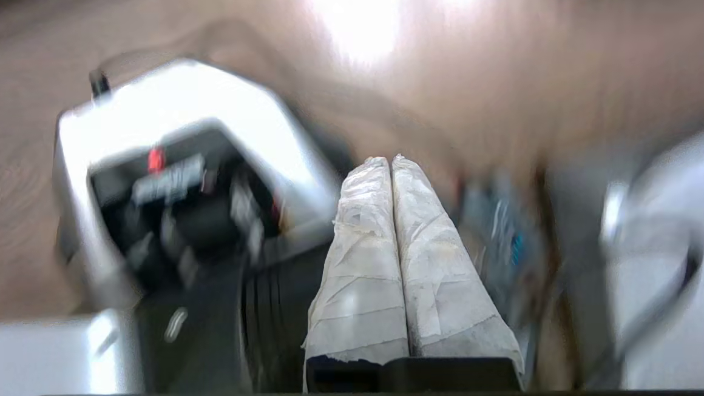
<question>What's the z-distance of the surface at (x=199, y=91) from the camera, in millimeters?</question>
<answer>Roughly 616 millimeters</answer>
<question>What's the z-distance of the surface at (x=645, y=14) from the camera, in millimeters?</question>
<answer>Roughly 805 millimeters</answer>
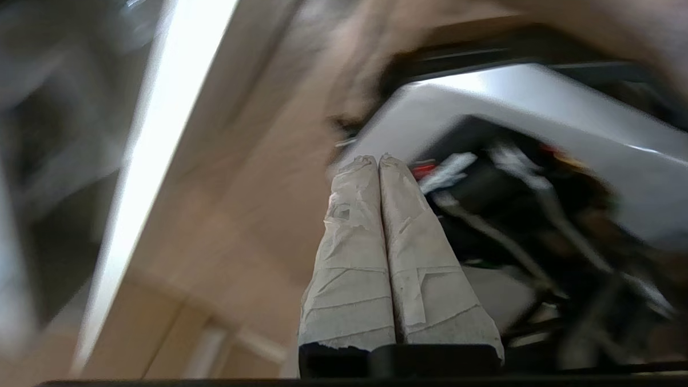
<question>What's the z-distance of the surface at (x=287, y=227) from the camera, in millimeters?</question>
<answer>Roughly 1239 millimeters</answer>
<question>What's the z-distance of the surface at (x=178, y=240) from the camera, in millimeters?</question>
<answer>Roughly 1458 millimeters</answer>
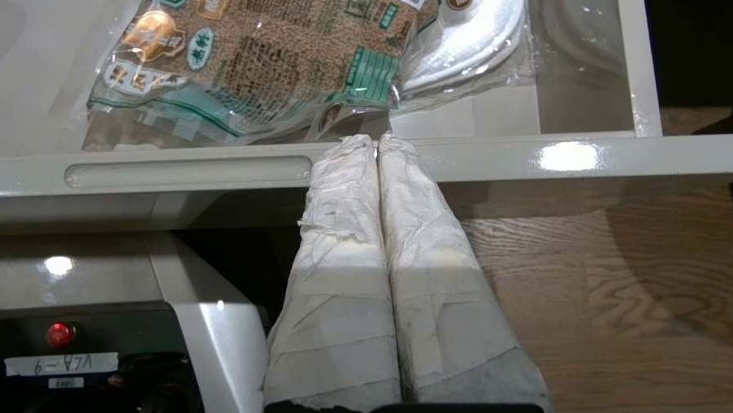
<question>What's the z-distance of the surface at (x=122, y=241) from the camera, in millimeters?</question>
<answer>Roughly 602 millimeters</answer>
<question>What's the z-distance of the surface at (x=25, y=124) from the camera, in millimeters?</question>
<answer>Roughly 459 millimeters</answer>
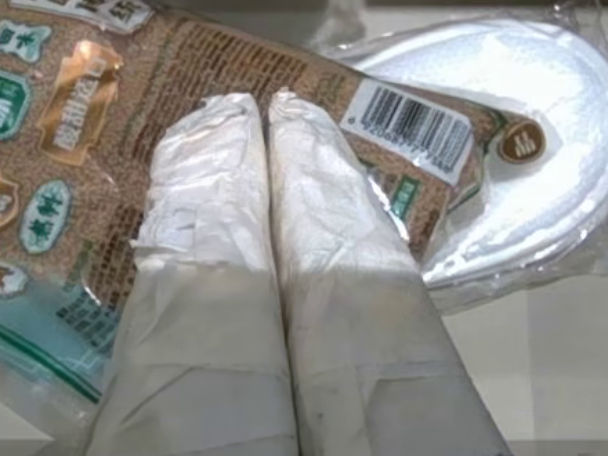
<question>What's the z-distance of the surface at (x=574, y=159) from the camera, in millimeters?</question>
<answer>Roughly 423 millimeters</answer>
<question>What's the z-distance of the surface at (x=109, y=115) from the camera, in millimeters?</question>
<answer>Roughly 381 millimeters</answer>
